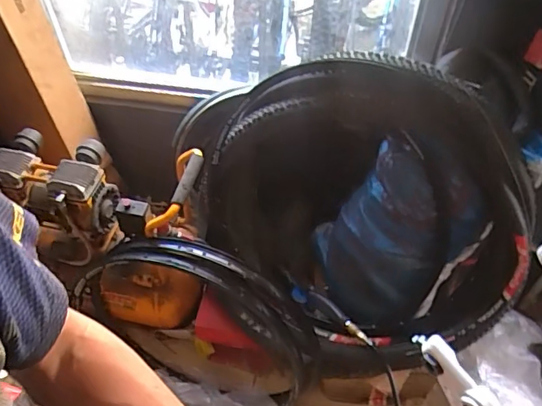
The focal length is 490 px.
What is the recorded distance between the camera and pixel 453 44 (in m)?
1.055

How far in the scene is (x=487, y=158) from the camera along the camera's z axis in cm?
94.8

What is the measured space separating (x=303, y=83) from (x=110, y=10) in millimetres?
1269

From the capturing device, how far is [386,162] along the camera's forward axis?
3.558ft

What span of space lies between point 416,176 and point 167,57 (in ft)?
4.162

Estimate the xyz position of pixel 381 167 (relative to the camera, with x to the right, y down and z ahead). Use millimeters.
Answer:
(248, -81, 1114)

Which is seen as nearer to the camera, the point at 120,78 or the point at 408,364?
the point at 408,364

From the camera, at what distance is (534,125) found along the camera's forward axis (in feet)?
3.333

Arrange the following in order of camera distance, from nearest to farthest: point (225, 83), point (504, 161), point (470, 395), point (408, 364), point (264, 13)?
point (470, 395) < point (504, 161) < point (408, 364) < point (264, 13) < point (225, 83)

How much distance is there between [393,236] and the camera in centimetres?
110.4

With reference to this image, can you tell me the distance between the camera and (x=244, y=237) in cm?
122.5

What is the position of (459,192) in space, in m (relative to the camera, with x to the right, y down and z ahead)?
(0.386, -0.021, 1.016)

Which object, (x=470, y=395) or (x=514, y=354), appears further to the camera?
(x=514, y=354)

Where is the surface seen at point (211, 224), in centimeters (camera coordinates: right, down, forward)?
(-14.6, 5.1, 120.1)

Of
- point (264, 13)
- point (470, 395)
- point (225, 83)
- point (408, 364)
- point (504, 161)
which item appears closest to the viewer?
point (470, 395)

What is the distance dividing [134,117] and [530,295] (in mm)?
1237

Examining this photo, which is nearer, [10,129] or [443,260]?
[443,260]

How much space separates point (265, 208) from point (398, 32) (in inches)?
21.61

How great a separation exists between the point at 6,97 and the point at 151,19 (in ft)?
3.005

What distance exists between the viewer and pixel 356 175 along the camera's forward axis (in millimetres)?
1437

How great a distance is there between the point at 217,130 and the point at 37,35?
47.1 cm

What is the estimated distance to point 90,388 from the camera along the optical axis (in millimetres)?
410

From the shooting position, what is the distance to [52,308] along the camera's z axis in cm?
36.3
